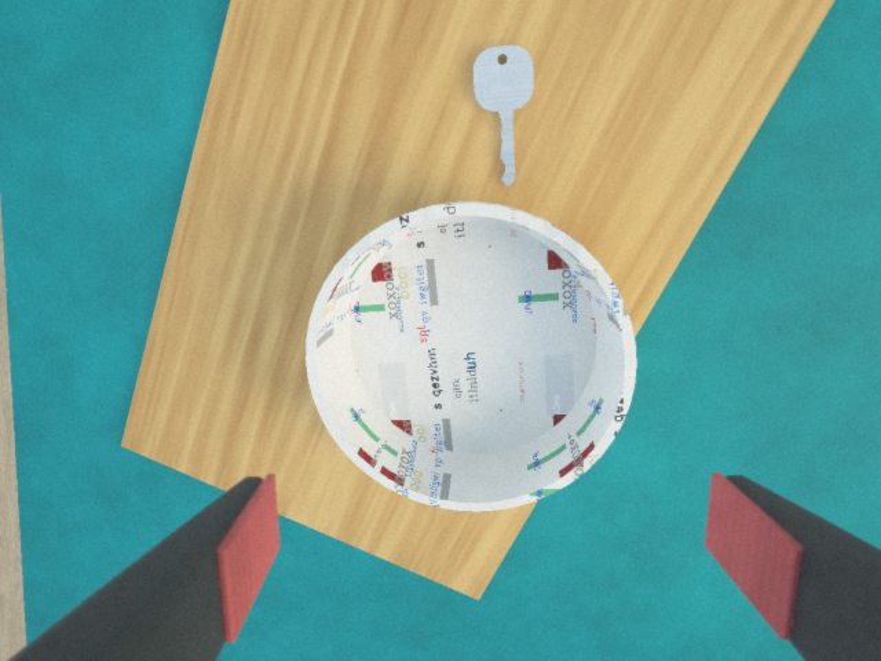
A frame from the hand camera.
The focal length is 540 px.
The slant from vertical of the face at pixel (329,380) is 5°.
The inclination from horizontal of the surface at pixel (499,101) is 0°.
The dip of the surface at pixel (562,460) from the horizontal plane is 85°.
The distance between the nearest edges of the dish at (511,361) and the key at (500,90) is 1.3 cm.
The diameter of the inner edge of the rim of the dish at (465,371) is 12.9 cm.
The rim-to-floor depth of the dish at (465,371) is 3.2 cm.
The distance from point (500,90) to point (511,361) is 12.0 cm.
